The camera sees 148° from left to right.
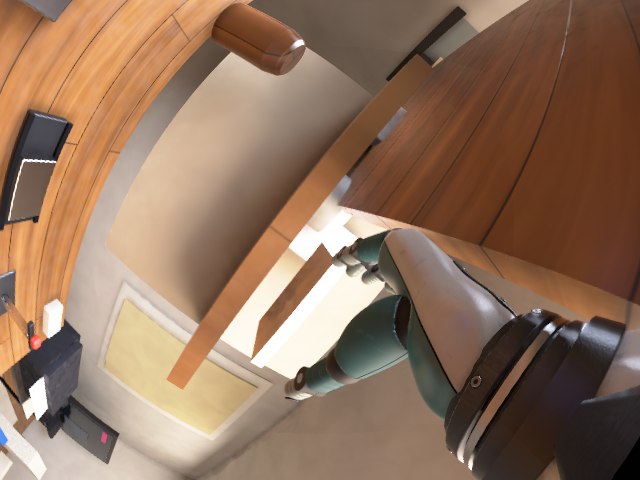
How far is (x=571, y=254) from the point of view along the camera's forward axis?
0.07 metres

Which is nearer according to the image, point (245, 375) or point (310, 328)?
point (310, 328)

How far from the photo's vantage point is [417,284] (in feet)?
0.30

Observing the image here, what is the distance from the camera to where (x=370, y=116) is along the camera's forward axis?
16.54 inches

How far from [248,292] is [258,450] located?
2.91m

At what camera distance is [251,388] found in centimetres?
208.4

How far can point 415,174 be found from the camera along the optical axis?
29.4 centimetres

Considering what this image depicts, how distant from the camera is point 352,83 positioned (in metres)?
0.68

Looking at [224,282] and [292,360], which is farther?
[292,360]

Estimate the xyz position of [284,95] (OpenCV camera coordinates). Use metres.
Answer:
(-0.109, -0.442, 0.663)

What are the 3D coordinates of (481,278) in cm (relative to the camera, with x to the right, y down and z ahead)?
(112.4, 26.8, 145.5)

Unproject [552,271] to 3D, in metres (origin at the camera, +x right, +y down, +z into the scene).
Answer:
(0.107, 0.014, 0.077)

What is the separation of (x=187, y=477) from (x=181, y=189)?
16.480ft

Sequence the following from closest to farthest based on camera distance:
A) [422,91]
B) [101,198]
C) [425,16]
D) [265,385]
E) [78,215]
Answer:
[78,215] < [422,91] < [425,16] < [101,198] < [265,385]

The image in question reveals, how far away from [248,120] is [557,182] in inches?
29.42

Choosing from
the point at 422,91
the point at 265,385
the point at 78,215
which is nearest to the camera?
the point at 78,215

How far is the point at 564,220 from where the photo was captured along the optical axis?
81 millimetres

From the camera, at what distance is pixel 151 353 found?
6.215 feet

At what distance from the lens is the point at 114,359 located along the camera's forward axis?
185.6cm

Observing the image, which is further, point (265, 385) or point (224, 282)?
point (265, 385)

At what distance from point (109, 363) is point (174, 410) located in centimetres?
94.3

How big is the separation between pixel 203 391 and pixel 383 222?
2673 millimetres

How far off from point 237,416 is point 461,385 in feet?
9.97
